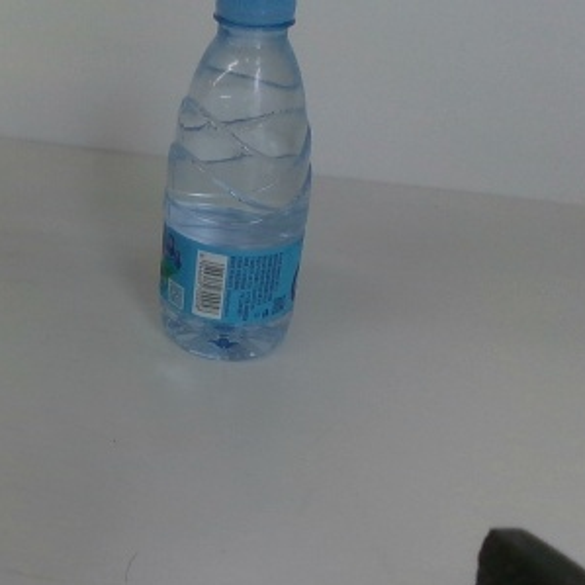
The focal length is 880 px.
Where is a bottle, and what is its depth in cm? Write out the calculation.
Pixel: (239, 155)
Endpoints: (170, 175), (310, 183)
Size in the image = √((310 − 170)² + (183 − 175)²) = 140 px
Real size ≈ 6.2 cm
Depth = focal length × real size ÷ size in the image = 880 × 6.2 ÷ 140 = 39.0 cm
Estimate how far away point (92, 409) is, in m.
0.39
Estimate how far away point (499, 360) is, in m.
0.45
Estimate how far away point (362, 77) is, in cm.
58.4
